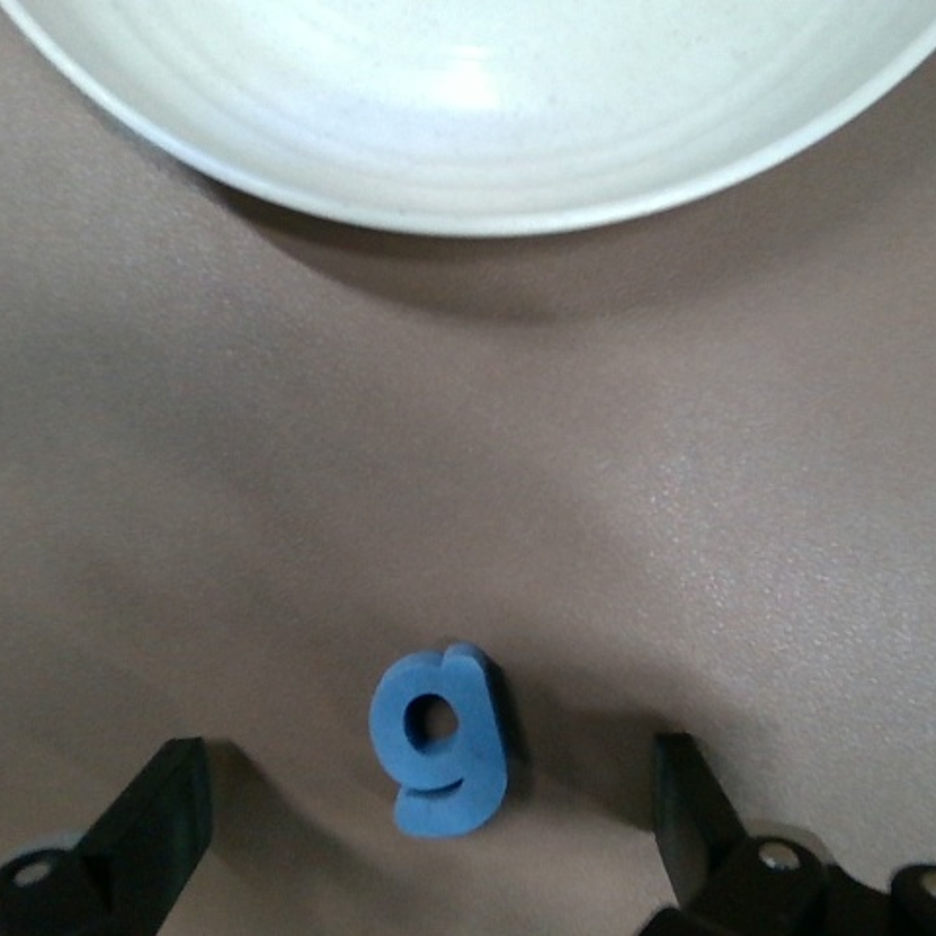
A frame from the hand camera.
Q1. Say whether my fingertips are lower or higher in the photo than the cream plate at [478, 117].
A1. Lower.

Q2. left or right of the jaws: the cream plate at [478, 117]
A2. Right.

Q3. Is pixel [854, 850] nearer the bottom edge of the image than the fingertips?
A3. Yes.

